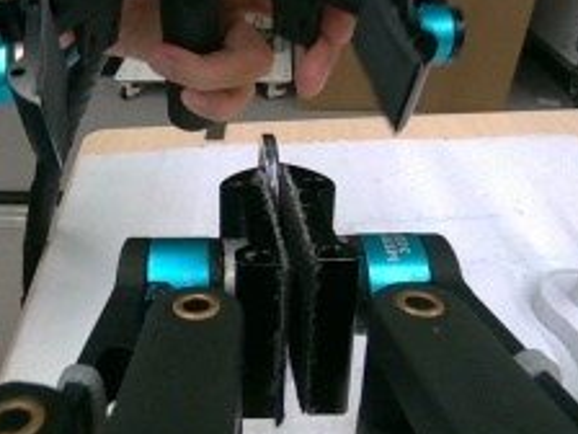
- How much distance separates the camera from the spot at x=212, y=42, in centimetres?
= 22.7
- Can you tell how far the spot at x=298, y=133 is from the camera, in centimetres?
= 61.8
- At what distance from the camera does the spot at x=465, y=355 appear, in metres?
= 0.064
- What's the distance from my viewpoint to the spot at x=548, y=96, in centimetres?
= 211.6
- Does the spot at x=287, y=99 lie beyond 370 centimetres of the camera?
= no
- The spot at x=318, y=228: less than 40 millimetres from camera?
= no
